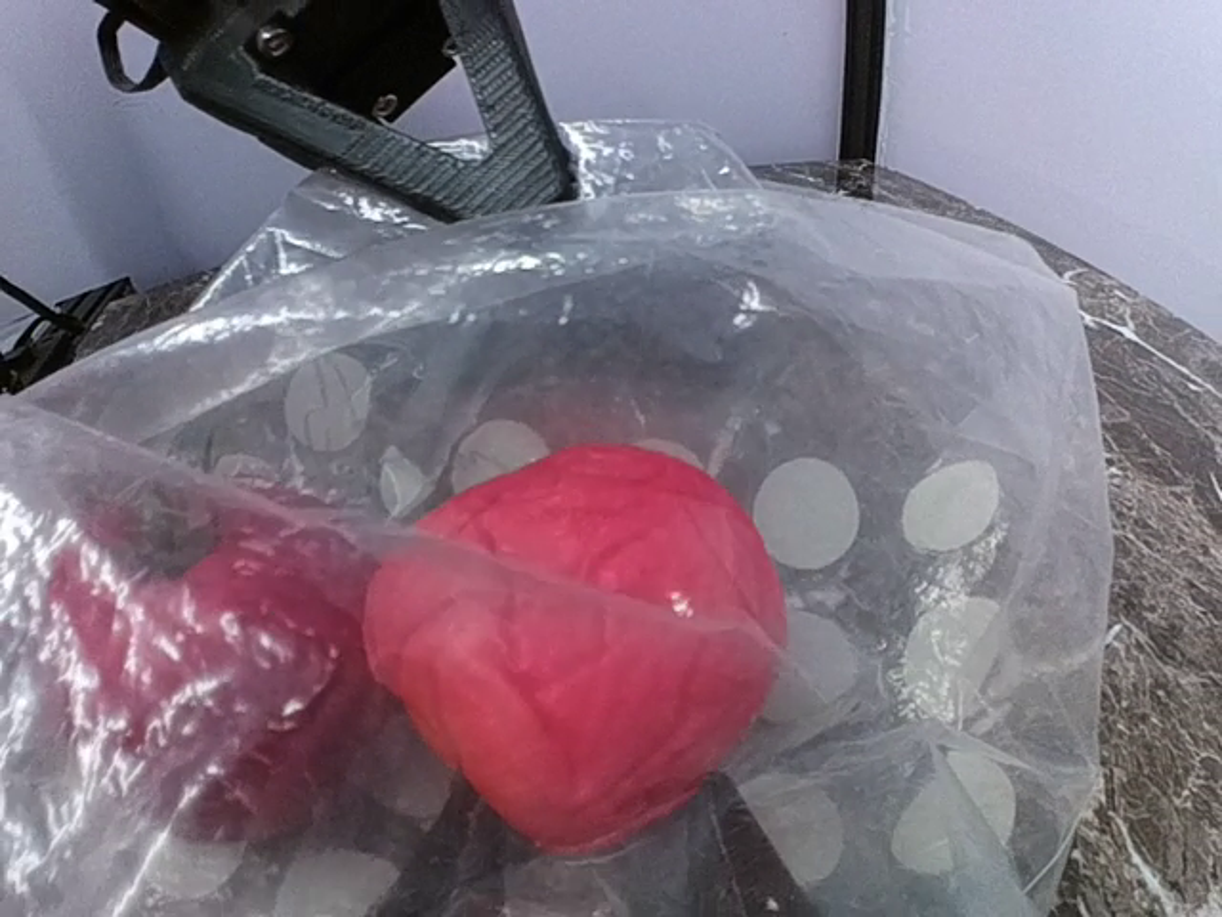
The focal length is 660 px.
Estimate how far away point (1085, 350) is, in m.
0.27
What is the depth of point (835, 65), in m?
0.56
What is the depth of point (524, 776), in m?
0.08
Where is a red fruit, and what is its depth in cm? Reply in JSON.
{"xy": [583, 669], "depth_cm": 8.1}
